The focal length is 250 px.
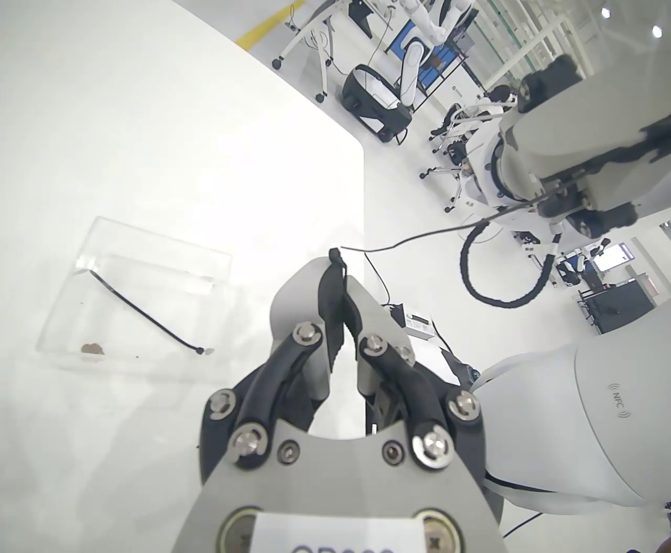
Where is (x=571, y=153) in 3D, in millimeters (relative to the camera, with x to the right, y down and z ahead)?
(75, -40, 76)

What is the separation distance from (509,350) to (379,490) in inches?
102.79

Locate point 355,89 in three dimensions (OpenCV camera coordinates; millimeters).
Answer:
(116, -1596, 2087)

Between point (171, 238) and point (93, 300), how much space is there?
79 mm

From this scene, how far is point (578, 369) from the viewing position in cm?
31.1

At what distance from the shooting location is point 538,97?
10.7 centimetres

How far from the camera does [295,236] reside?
32.6 centimetres

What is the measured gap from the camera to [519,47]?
3957 mm

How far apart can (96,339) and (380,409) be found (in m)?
0.20

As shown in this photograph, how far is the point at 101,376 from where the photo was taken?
0.510 feet

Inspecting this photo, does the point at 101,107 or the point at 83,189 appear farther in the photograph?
the point at 101,107

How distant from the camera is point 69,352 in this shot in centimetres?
15.0

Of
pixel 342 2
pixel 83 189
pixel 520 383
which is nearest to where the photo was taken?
pixel 83 189

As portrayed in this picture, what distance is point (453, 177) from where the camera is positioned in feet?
10.87

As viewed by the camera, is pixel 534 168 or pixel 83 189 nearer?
pixel 534 168

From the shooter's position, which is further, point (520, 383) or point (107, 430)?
point (520, 383)

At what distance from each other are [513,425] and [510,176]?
356mm

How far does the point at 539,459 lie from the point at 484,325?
79.32 inches

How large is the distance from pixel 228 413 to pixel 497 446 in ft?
1.44

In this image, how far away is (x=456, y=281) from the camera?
2154 mm

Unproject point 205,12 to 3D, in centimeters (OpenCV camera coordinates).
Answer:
(-101.8, -196.0, 168.9)

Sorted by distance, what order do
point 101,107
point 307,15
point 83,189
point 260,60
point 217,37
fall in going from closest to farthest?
1. point 83,189
2. point 101,107
3. point 217,37
4. point 260,60
5. point 307,15

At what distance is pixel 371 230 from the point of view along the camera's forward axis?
1.73 meters
